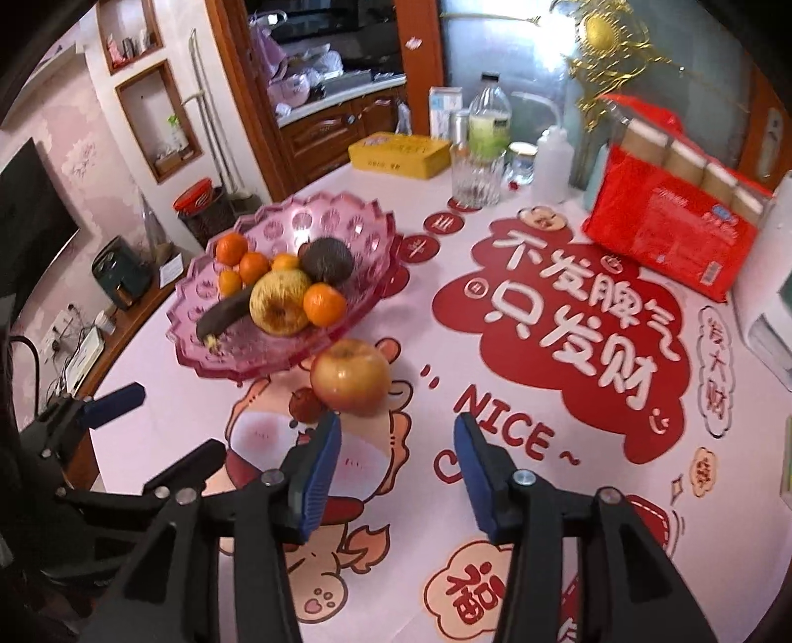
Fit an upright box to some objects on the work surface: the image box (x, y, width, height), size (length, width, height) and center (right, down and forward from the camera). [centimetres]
1. red yellow apple: [310, 339, 81, 77]; [5.7, 5.2, 5.8]; [-3.2, 5.4, 24.3] cm

